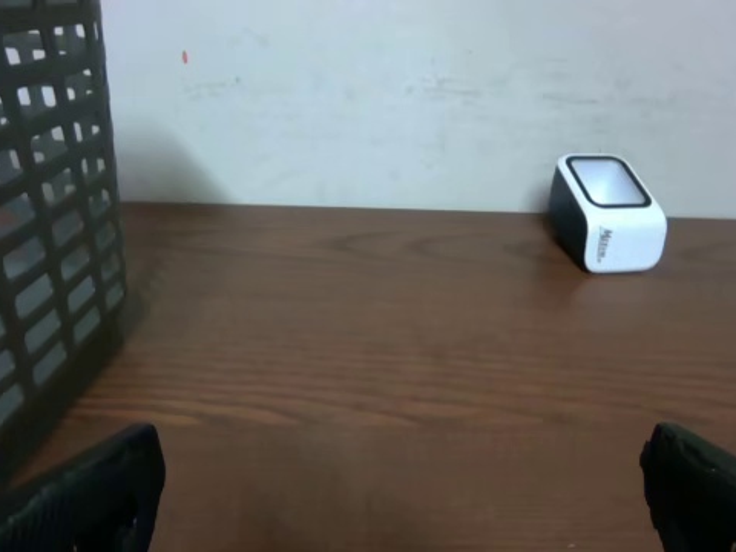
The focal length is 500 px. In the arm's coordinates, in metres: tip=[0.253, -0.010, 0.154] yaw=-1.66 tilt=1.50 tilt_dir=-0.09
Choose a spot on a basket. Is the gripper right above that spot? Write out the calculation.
Basket: at (16, 278)
Spot straight below the gripper: below the picture
Gap right in the picture ≈ -0.186 m
Gap up in the picture ≈ 0.143 m
Picture right, in the arm's axes = (cos(yaw), sin(yaw)) = (cos(-1.66), sin(-1.66)) = (-0.089, -0.996)
Picture up, in the arm's axes = (-sin(yaw), cos(yaw)) = (0.996, -0.089)
Move = gap right · picture right + gap up · picture up = -0.186 · (-0.089, -0.996) + 0.143 · (0.996, -0.089) = (0.159, 0.173) m
Goal = tip + move = (0.253, -0.010) + (0.159, 0.173) = (0.412, 0.163) m
Distance to move = √(0.159² + 0.173²) = 0.235 m
Lined up (within 0.02 m)? 0.235 ≥ 0.02, so no
